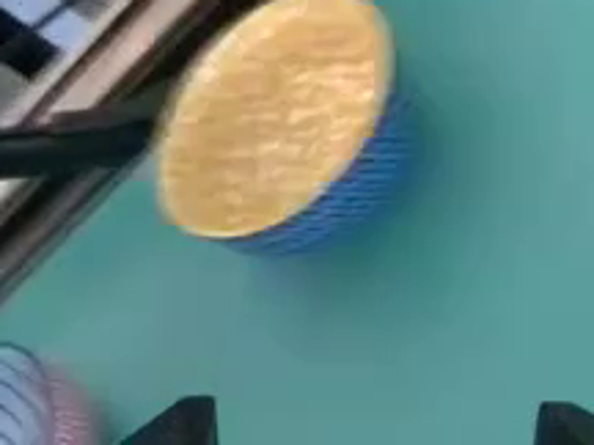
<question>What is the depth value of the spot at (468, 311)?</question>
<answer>34.5 cm</answer>
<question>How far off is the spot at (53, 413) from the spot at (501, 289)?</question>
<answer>20.6 cm</answer>
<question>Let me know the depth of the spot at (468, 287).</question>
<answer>35.0 cm</answer>
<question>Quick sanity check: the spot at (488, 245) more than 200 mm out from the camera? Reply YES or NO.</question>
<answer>YES</answer>
